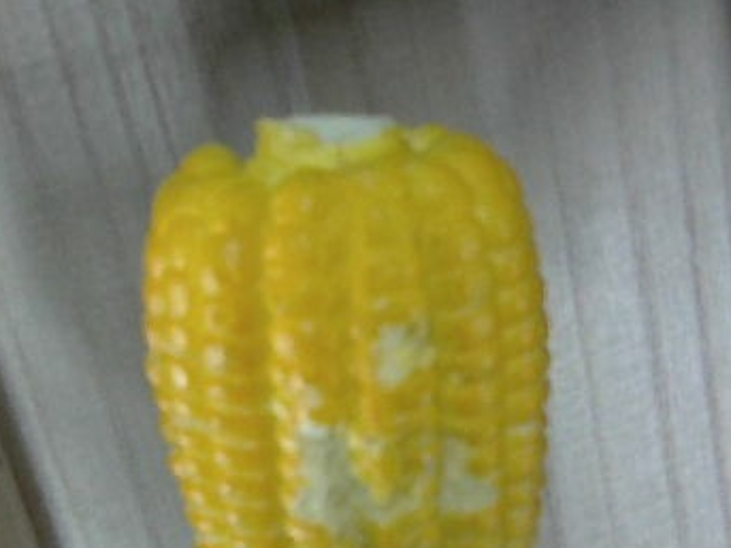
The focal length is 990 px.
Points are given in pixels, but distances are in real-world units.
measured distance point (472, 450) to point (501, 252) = 2.5 centimetres.
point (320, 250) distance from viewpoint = 11.3 centimetres.
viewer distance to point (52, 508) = 20.0 centimetres.
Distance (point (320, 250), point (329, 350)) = 1.2 centimetres.
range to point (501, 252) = 12.1 centimetres.
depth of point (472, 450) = 12.3 centimetres.
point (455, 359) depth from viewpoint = 11.9 centimetres.
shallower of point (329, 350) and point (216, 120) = Point (329, 350).
